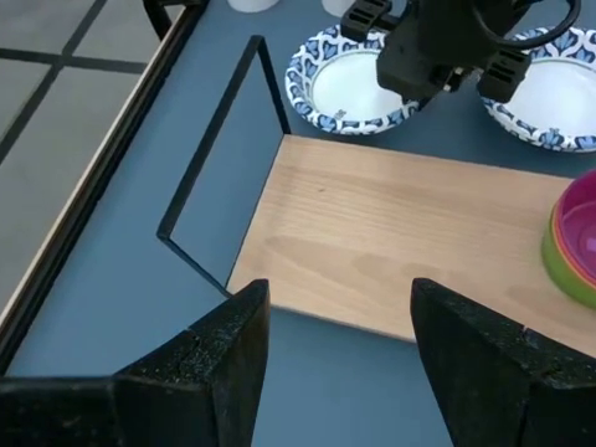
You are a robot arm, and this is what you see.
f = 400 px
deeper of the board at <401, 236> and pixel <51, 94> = Pixel <51, 94>
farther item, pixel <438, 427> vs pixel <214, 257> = Pixel <214, 257>
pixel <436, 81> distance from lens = 344 mm
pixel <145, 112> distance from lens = 595 mm
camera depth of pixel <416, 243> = 402 mm
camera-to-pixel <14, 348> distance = 452 mm
